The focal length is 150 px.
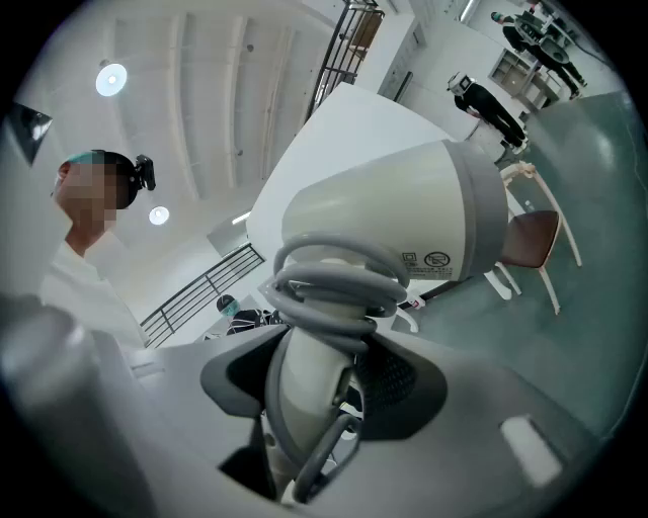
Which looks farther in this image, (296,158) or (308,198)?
(296,158)

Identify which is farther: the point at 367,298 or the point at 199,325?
the point at 199,325

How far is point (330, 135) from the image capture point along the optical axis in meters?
1.225

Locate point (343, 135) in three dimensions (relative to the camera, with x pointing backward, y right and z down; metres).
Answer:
(-1.163, 0.188, -1.078)

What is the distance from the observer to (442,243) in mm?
71

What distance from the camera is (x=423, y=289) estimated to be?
1.637 metres

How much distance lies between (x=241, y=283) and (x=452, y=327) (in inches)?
173.65

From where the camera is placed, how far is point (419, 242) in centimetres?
7.8

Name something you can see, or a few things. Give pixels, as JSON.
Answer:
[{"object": "grey rubbery cord", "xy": [334, 277]}]

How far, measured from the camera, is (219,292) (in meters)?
3.630

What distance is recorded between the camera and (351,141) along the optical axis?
3.811 ft

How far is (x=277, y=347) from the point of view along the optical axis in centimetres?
8.6

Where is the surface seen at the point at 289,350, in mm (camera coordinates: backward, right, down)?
(-82, -21, 58)

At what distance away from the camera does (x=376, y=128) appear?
0.996 m

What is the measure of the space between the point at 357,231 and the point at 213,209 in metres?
5.775

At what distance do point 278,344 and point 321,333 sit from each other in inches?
1.19

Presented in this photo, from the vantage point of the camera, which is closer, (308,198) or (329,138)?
(308,198)
